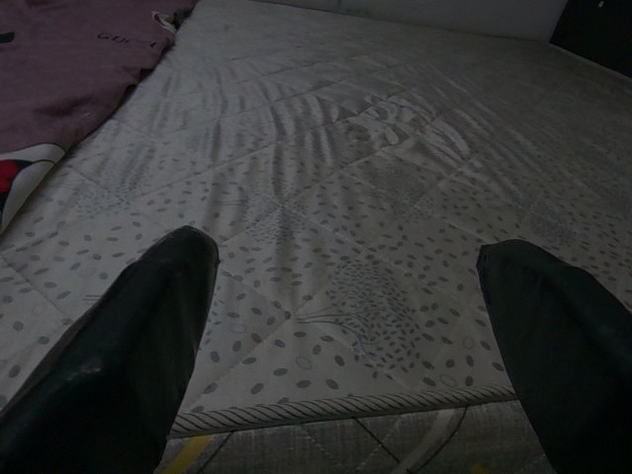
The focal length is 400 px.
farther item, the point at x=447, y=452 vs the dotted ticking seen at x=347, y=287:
The dotted ticking seen at x=347, y=287.
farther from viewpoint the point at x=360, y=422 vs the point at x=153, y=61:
The point at x=153, y=61.
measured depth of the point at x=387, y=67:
34.1 inches.
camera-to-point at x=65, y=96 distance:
17.7 inches.
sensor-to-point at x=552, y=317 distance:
2.9 inches.
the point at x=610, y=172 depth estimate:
23.5 inches.
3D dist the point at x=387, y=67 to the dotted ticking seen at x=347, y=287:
27.1 inches.
